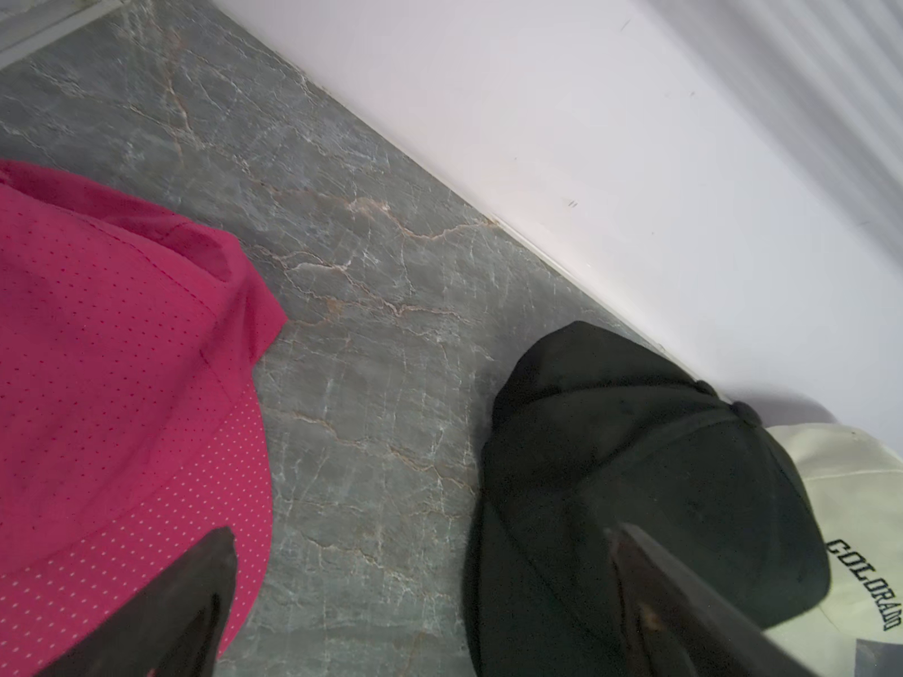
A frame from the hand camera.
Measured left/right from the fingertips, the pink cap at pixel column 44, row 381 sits 0.119 meters to the left.
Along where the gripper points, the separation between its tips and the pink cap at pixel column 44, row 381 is 0.041 meters.
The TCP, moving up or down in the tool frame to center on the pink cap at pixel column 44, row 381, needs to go 0.020 meters up.
